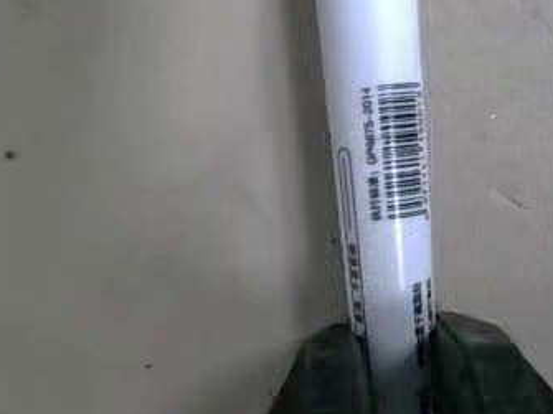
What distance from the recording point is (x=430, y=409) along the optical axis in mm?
93

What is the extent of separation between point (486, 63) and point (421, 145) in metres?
0.019

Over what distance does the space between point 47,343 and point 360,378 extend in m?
0.062

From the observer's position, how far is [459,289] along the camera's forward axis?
10.3 cm

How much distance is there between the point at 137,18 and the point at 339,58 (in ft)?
0.109

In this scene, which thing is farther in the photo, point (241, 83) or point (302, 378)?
point (241, 83)

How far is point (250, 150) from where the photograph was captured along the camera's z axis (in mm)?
103

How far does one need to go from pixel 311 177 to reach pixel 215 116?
17 millimetres

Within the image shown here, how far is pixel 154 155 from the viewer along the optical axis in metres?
0.105

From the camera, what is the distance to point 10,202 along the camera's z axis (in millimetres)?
110

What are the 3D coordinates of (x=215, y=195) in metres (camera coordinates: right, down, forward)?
(-0.010, -0.002, 0.105)

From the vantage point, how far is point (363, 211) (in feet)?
0.291

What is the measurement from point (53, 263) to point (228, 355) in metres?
0.033

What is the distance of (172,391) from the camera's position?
4.44 inches

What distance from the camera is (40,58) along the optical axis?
0.343 ft

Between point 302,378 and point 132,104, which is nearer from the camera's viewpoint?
point 302,378

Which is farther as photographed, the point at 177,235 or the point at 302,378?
the point at 177,235

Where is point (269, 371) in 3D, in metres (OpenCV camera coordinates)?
(-0.001, 0.028, 0.109)

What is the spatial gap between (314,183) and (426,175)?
0.019m

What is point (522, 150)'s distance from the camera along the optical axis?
9.8 cm

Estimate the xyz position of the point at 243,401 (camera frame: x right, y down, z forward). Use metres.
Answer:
(-0.006, 0.034, 0.111)
